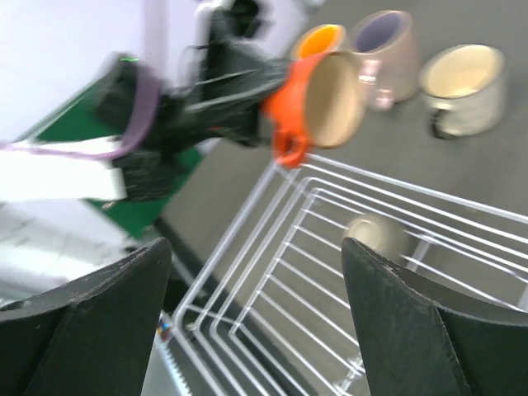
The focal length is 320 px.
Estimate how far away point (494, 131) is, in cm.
43.0
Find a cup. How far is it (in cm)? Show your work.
Location: (463, 82)
Opposite edges: (458, 45), (474, 134)
Apparent size = sqrt((474 - 458)^2 + (134 - 45)^2) = 90 px
Actual size: about 11.9 cm
Depth = focal length * actual size / apparent size = 320 * 11.9 / 90 = 42.3 cm
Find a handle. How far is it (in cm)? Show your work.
Location: (290, 146)
Opposite edges: (282, 165), (293, 134)
Apparent size = sqrt((293 - 282)^2 + (165 - 134)^2) = 33 px
Actual size: about 2.3 cm
Depth = focal length * actual size / apparent size = 320 * 2.3 / 33 = 22.3 cm
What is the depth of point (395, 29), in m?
0.487
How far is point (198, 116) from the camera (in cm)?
25.2
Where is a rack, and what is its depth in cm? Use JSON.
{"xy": [270, 332], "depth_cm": 48.1}
